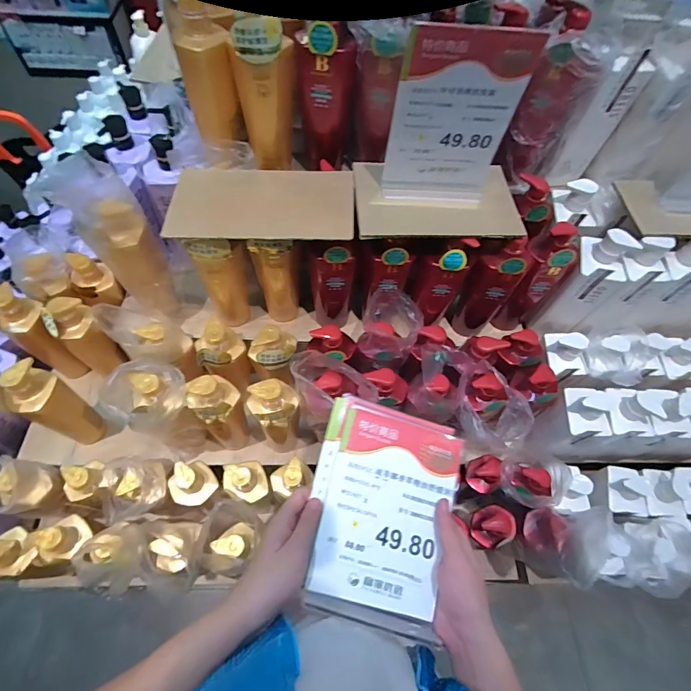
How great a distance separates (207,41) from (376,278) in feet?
1.31

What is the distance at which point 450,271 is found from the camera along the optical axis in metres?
0.61

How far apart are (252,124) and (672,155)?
0.67 meters

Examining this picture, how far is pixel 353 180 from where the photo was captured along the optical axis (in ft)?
1.99

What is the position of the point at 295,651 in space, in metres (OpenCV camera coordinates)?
(-0.040, 0.249, 0.322)

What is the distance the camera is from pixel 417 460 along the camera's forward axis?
482 mm

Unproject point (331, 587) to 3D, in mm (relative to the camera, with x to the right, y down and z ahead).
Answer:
(-15, 258, 421)

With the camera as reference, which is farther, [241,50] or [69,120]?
[69,120]

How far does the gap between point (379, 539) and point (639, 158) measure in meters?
0.73

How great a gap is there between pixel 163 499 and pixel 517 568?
28.49 inches

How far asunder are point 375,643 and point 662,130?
81.4cm

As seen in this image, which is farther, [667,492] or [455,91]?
[667,492]

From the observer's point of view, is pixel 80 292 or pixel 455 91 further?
pixel 80 292

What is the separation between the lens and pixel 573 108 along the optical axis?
0.57 metres

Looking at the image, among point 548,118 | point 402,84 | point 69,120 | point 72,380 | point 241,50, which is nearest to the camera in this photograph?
point 402,84

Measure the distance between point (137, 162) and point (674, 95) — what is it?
0.84 meters

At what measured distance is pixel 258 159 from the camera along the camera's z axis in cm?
65.0

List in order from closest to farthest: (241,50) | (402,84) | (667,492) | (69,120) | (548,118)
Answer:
(402,84) → (241,50) → (548,118) → (667,492) → (69,120)

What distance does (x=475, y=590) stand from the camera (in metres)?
0.41

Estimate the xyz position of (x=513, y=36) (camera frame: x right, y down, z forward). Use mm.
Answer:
(181, -332, 424)

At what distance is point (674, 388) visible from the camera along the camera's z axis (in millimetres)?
694

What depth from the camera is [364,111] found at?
61.2 cm

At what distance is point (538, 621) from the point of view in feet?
4.87
